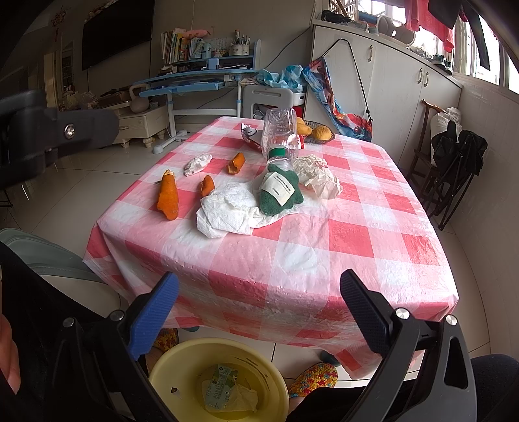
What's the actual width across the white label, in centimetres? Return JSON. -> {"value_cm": 3.9}
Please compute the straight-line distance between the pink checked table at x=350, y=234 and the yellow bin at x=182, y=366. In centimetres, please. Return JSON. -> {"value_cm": 38.6}
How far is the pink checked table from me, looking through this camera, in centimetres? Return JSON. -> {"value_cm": 22.9}
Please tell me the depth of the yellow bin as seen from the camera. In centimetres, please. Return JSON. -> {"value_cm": 28.9}
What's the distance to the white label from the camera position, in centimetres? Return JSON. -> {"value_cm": 23.6}
